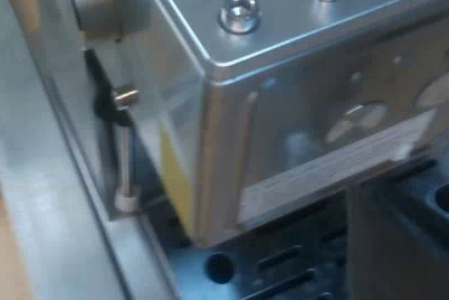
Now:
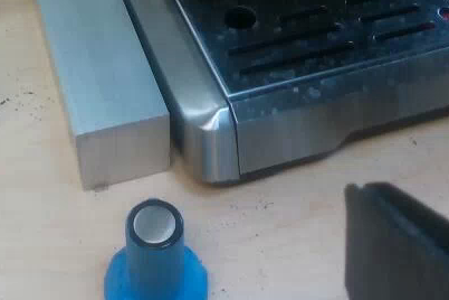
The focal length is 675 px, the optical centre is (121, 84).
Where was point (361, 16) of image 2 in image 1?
[332, 257]
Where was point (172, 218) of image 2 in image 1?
out of view
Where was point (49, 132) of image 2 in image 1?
out of view
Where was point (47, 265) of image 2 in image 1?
out of view
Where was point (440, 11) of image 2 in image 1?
hidden
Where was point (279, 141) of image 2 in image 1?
out of view
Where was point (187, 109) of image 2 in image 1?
out of view
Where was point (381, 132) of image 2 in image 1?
out of view
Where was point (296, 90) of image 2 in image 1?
out of view
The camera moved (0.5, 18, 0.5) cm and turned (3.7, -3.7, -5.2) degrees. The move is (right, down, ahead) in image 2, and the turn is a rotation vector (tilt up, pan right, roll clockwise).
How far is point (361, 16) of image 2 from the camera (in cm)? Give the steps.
Same point in image 1: (332, 257)
Lens distortion: small
With the camera's turn undone = (332, 257) rotated by (-3.7, 3.7, 5.2) degrees = (366, 330)
Disparity in y = 330 − 16 = 314 px
Pixels from centre = 330 − 84 = 246 px
Depth = (focal length × move down − pixels from centre × move ahead) ÷ disparity = (675 × 18 − 246 × 0.5) ÷ 314 = (12150 − 123) ÷ 314 = 12027 ÷ 314 = 38.3 cm
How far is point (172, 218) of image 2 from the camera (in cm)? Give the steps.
Same point in image 1: out of view, so can't triangulate
Estimated depth ≈ 29.4 cm
